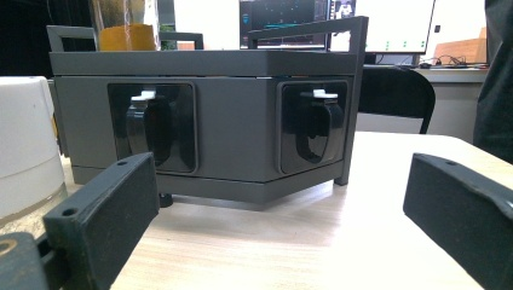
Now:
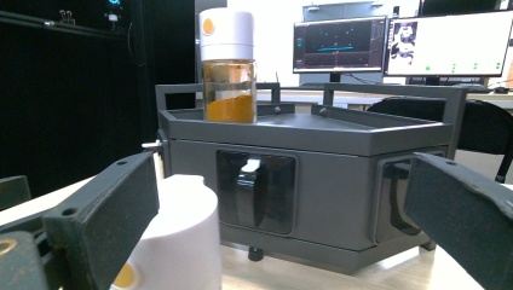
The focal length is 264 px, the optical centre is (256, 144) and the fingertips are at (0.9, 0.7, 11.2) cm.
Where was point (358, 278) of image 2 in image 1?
[268, 213]
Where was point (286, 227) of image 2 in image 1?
[189, 165]
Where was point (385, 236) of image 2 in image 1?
[291, 165]
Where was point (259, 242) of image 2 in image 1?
[165, 185]
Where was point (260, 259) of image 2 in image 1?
[170, 205]
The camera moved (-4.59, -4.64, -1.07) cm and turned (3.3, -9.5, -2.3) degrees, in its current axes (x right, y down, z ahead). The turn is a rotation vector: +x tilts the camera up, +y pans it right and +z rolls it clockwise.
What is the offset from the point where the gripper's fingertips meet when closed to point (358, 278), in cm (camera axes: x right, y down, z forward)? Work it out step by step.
In image 1: (268, 213)
Lens distortion: small
With the camera's turn undone = (268, 213) rotated by (-3.3, 9.5, 2.3) degrees = (310, 233)
Shift in x = 310 - 358 = -48 px
Pixels from centre = 310 - 256 = 54 px
Depth = (focal length * move right - pixels from centre * move ahead) / shift = (264 * (-4.59) - 54 * (-1.07)) / (-48) = (-1211.76 - (-57.78)) / (-48) = -1153.98 / (-48) = 24.0 cm
Right of the camera ~ 9.4 cm
Down from the camera ~ 12.3 cm
From the fingertips = (right, down, depth) - fingertips = (9.4, 12.3, 24.0) - (0.9, 0.7, 11.2) = (8.5, 11.6, 12.8) cm
Would closing now pinch that exact spot? no
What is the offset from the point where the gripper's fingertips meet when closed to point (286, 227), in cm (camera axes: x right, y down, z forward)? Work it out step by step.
In image 1: (189, 165)
Lens distortion: small
With the camera's turn undone = (189, 165) rotated by (-3.3, 9.5, 2.3) degrees = (233, 178)
Shift in x = 233 - 286 = -53 px
Pixels from centre = 233 - 256 = -23 px
Depth = (focal length * move right - pixels from centre * move ahead) / shift = (264 * (-4.59) - (-23) * (-1.07)) / (-53) = (-1211.76 - 24.61) / (-53) = -1236.37 / (-53) = 23.3 cm
Right of the camera = (x - centre x) * depth / focal length = (286 - 256) * 23.3 / 264 = 2.6 cm
Down from the camera = (y - centre y) * depth / focal length = (227 - 144) * 23.3 / 264 = 7.3 cm
From the fingertips = (right, down, depth) - fingertips = (2.6, 7.3, 23.3) - (0.9, 0.7, 11.2) = (1.7, 6.6, 12.1) cm
Would closing now pinch that exact spot? no
